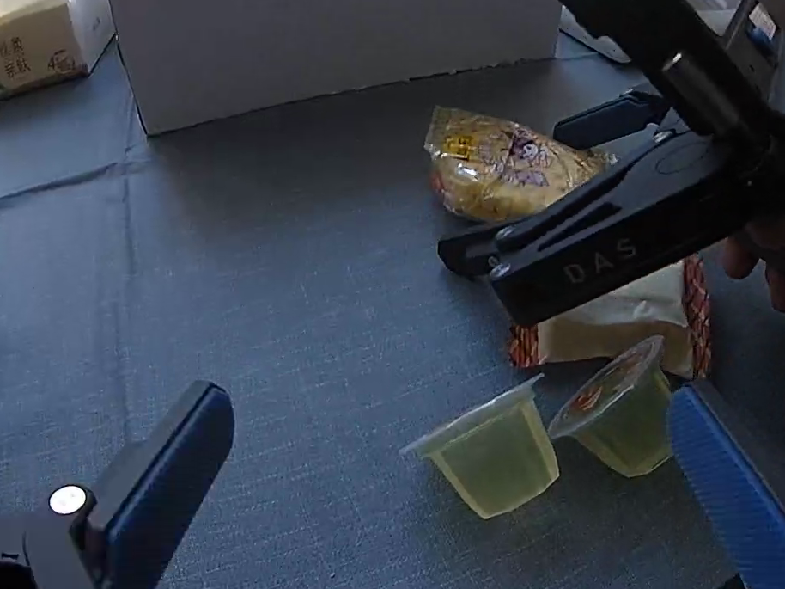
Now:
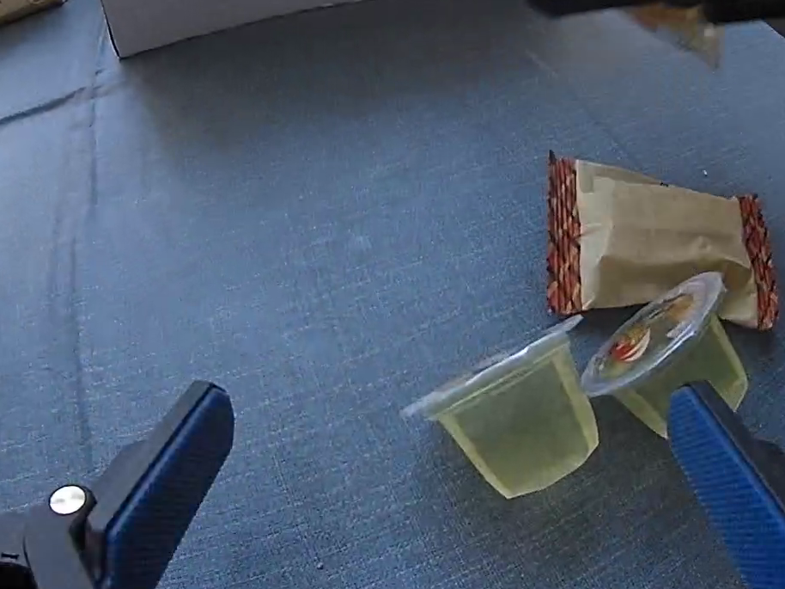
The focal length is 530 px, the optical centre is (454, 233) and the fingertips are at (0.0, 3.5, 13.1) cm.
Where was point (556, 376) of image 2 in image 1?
[524, 421]
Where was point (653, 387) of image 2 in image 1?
[606, 429]
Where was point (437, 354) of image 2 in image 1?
[430, 405]
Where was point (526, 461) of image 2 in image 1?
[500, 490]
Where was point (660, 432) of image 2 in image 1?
[617, 466]
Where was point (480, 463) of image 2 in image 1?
[463, 492]
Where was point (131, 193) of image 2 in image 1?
[166, 266]
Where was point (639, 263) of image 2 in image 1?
[588, 324]
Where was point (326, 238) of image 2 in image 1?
[337, 309]
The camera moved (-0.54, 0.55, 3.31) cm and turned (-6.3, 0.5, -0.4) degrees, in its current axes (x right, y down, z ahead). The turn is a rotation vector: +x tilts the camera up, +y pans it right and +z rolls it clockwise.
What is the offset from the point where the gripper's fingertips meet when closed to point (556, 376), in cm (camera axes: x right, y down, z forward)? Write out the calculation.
Match in image 1: (524, 421)
Lens distortion: small
Without the rotation = (524, 421) rotated by (6.3, -0.5, 0.4) degrees = (516, 358)
Shift in x = 516 - 556 = -40 px
Pixels from centre = 516 - 454 = 62 px
Depth = (focal length · move right - pixels from centre · move ahead) / shift = (530 · (-0.54) - 62 · 3.31) / (-40) = (-286.2 - 205.22) / (-40) = -491.42 / (-40) = 12.3 cm
Right of the camera ≈ 2.5 cm
Down from the camera ≈ 3.4 cm
From the fingertips = (right, down, depth) - fingertips = (2.5, 3.4, 12.3) - (0.0, 3.5, 13.1) = (2.5, -0.1, -0.8) cm
Would closing now pinch that exact spot? maybe
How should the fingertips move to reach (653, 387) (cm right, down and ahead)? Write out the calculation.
Match in image 1: (606, 429)
Lens distortion: significant, but it mostly cancels in the depth
Without the rotation = (606, 429) rotated by (6.3, -0.5, 0.4) degrees = (595, 366)
Shift in x = 595 - 653 = -58 px
Pixels from centre = 595 - 454 = 141 px
Depth = (focal length · move right - pixels from centre · move ahead) / shift = (530 · (-0.54) - 141 · 3.31) / (-58) = (-286.2 - 466.71) / (-58) = -752.91 / (-58) = 13.0 cm
Right of the camera ≈ 5.3 cm
Down from the camera ≈ 4.1 cm
From the fingertips = (right, down, depth) - fingertips = (5.3, 4.1, 13.0) - (0.0, 3.5, 13.1) = (5.3, 0.6, -0.1) cm
Would closing now pinch that exact spot? no
